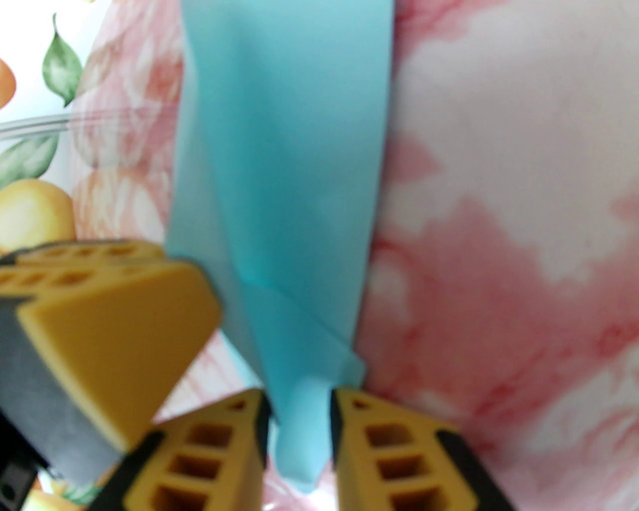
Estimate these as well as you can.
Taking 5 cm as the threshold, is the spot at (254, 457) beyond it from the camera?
yes
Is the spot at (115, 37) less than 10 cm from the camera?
no
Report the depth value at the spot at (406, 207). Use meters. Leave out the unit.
0.068
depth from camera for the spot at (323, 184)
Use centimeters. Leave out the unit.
7.7
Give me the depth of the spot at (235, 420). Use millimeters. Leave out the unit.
70
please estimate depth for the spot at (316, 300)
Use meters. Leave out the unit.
0.087
